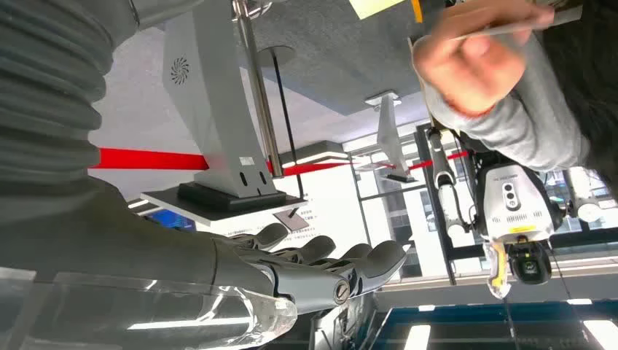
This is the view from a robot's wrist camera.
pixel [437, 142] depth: 7.3 ft
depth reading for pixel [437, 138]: 7.3 ft
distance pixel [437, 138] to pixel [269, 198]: 4.8 ft
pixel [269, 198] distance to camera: 4.2 ft
